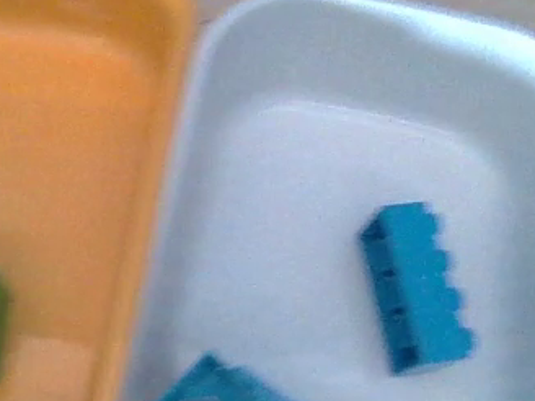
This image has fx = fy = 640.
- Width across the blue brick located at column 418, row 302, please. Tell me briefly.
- Something like 0.031m.
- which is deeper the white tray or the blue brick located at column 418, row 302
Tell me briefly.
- Looks like the white tray.
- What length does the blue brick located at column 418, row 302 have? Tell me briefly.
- Probably 0.063m.
